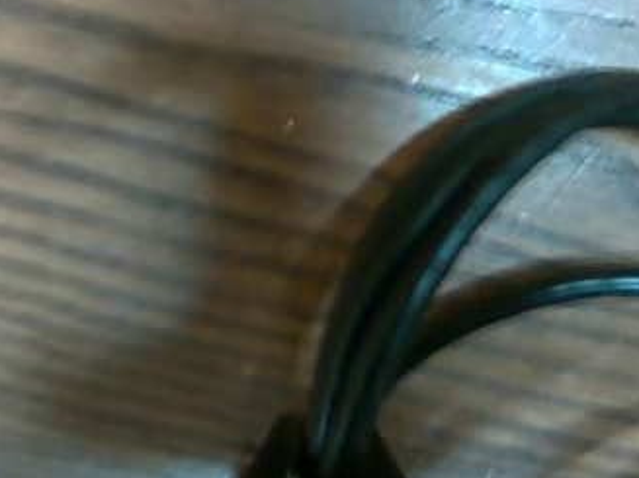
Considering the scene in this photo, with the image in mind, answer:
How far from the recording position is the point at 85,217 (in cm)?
9.7

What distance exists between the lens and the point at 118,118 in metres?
0.094

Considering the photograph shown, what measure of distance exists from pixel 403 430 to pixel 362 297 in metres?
0.025

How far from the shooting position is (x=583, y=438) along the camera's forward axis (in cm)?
10.1

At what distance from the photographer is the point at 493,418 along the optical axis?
10.1 cm

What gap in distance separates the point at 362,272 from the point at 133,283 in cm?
3.5

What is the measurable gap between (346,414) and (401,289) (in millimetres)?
19

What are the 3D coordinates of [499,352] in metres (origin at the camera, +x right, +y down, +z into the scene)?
(0.028, 0.018, 0.099)

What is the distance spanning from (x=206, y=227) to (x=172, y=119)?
0.65 inches

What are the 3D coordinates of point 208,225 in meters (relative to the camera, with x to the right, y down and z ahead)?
(-0.017, -0.002, 0.096)

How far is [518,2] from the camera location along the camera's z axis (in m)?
0.090

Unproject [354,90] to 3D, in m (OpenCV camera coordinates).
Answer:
(0.005, -0.022, 0.093)

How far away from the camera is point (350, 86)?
0.092m

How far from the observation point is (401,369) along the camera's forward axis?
0.097 m

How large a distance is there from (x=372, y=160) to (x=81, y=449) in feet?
0.215

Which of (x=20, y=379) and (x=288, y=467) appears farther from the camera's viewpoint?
(x=20, y=379)

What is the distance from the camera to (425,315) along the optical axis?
0.097 m

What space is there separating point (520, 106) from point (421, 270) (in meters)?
0.028

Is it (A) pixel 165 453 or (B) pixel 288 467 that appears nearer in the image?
(B) pixel 288 467

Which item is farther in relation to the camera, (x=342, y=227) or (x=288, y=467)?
(x=342, y=227)

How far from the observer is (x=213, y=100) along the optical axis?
0.093 m
